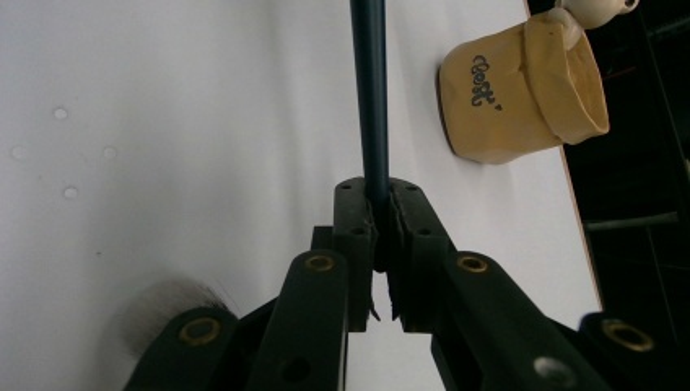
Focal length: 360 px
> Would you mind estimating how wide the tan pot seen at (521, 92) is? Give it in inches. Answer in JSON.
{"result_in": 3.9}
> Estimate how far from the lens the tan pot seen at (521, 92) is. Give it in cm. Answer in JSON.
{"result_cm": 19.2}
